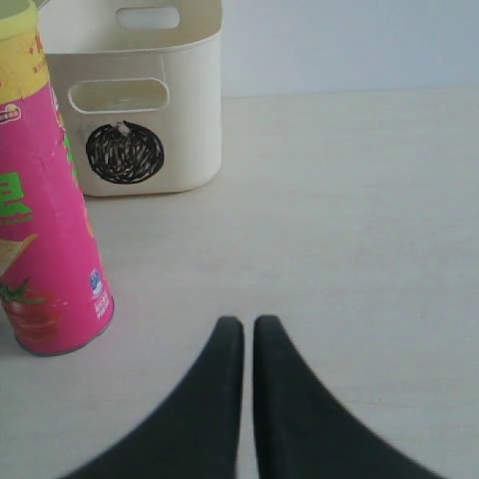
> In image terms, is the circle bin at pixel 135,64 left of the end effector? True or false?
true
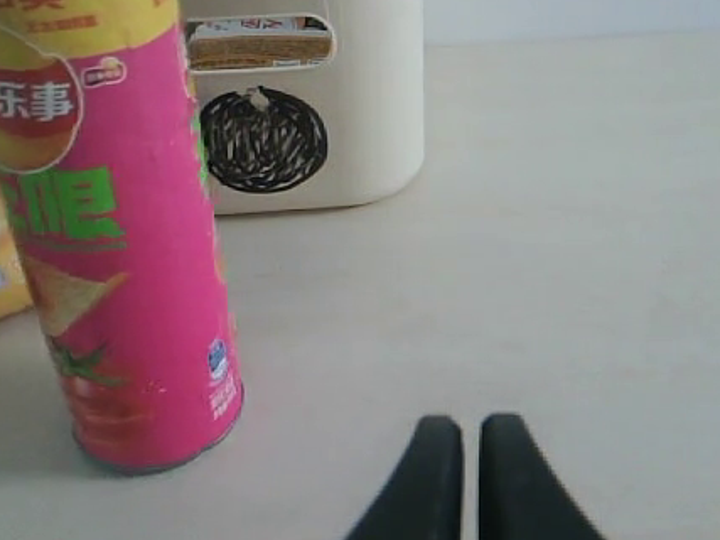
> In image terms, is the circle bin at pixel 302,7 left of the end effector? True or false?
true
